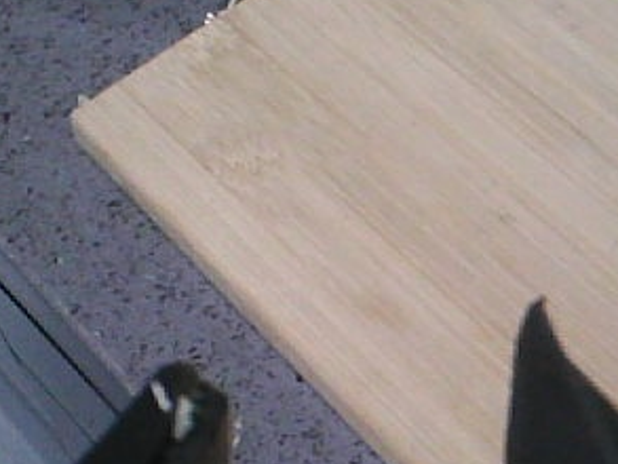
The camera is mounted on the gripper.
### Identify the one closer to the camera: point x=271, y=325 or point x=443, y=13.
Point x=271, y=325

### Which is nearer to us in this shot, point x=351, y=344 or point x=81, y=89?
Point x=351, y=344

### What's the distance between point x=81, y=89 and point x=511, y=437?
28.5 centimetres

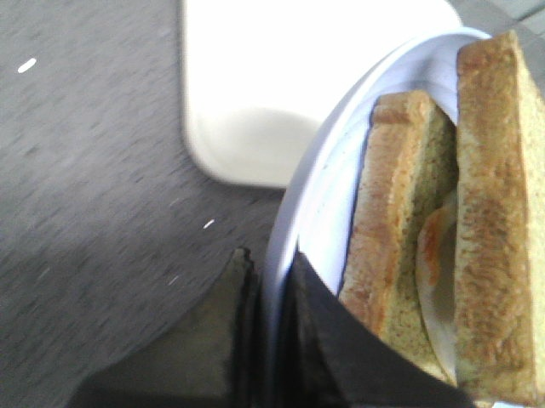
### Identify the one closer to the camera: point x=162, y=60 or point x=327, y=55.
Point x=162, y=60

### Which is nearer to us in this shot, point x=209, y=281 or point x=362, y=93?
Point x=362, y=93

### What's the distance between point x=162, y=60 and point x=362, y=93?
17.3 centimetres

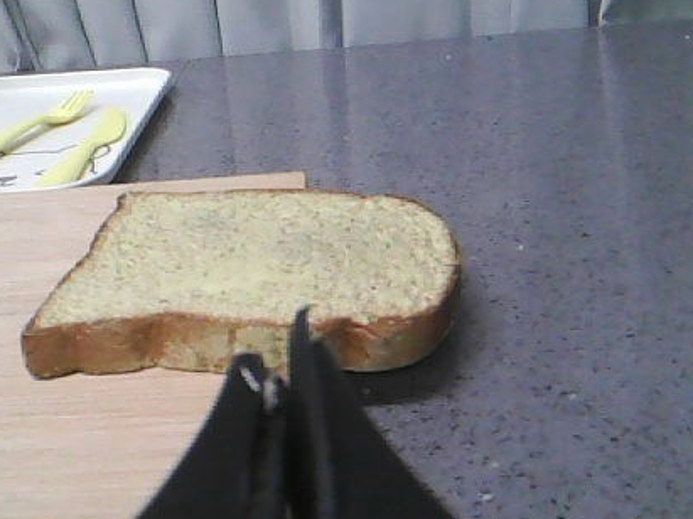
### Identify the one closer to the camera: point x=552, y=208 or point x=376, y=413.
Point x=376, y=413

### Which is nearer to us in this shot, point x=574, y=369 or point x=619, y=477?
Point x=619, y=477

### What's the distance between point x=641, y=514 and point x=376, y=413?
8.0 centimetres

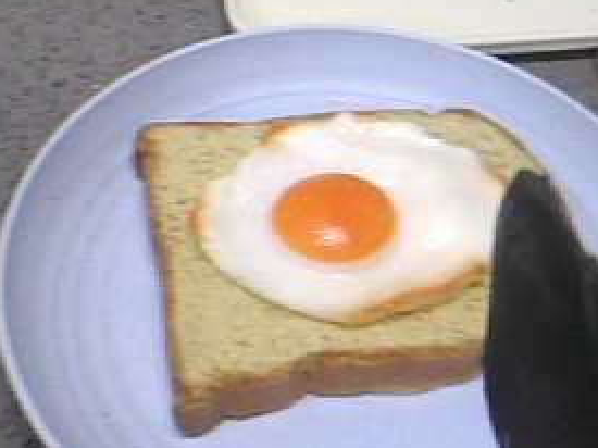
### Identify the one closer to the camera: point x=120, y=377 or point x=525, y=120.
Point x=120, y=377

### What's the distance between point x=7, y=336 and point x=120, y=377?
3.9 centimetres

